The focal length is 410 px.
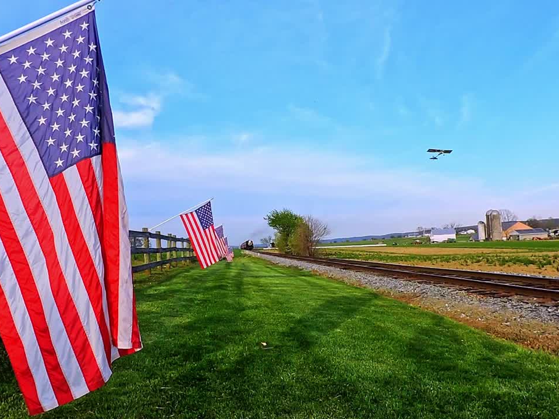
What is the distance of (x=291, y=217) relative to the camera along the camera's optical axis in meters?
70.1

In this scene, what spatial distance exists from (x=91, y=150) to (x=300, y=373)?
3.07m

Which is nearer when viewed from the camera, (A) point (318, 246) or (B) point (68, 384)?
(B) point (68, 384)

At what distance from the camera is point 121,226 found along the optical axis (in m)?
2.67

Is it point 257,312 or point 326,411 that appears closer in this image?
point 326,411

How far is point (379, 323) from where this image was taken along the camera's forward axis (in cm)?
690

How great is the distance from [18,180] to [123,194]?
62 cm

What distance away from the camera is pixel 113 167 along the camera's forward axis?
267cm

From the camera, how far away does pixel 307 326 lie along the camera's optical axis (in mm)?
6469

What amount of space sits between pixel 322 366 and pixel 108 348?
2638 millimetres

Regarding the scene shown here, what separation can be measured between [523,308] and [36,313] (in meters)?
9.84

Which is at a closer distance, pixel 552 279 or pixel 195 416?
pixel 195 416

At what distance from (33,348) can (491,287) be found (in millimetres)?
12851

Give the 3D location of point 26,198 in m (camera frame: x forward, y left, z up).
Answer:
(2.31, 1.48, 0.07)

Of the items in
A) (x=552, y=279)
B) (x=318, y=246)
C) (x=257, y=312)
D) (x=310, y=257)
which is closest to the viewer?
(x=257, y=312)

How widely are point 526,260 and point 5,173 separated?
31169 mm

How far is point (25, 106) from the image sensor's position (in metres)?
2.39

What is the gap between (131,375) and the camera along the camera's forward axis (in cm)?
398

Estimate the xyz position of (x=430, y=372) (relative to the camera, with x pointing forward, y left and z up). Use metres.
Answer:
(4.46, -1.62, -1.76)

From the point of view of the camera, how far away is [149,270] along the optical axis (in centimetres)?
1281

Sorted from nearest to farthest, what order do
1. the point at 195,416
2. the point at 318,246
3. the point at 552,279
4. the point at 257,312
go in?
the point at 195,416
the point at 257,312
the point at 552,279
the point at 318,246

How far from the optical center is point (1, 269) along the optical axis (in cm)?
217

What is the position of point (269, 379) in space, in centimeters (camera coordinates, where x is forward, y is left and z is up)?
(408, 10, -171)
